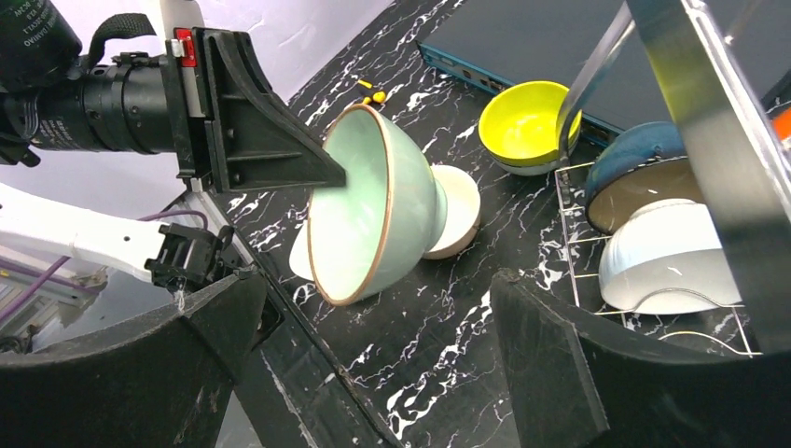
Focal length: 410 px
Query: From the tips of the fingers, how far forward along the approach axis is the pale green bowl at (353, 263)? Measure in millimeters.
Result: 71 millimeters
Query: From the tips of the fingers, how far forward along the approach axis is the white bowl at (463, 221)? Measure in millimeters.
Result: 218 millimeters
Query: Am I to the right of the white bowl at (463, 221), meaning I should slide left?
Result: no
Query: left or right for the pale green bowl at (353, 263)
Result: left
